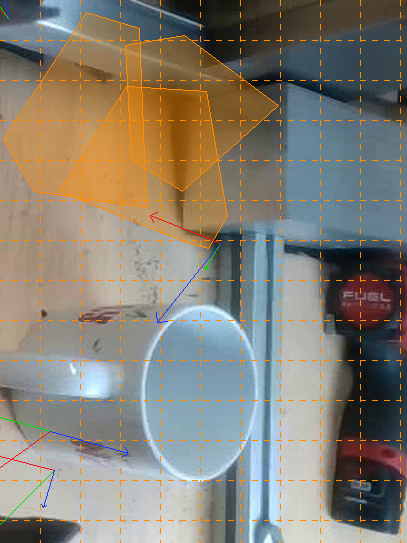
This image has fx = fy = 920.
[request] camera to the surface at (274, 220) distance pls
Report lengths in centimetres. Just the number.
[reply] 51.1
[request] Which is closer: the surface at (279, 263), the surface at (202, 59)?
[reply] surface at (202, 59)
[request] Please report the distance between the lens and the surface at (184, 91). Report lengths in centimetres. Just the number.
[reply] 52.8
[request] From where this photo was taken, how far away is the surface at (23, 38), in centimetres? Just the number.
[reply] 43.5
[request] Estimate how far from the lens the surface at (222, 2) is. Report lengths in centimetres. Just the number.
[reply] 49.4
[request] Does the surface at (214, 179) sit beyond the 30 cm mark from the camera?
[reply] Yes
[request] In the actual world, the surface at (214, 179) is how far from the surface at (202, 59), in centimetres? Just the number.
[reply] 7.5
